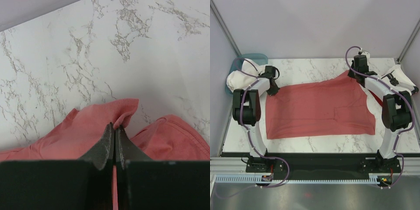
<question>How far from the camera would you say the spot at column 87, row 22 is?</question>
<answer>About 12.2 inches</answer>
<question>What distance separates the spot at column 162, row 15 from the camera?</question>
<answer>About 10.3 inches</answer>
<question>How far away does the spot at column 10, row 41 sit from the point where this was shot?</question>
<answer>About 14.7 inches</answer>
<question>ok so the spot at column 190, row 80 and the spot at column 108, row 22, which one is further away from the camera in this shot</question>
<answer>The spot at column 108, row 22</answer>
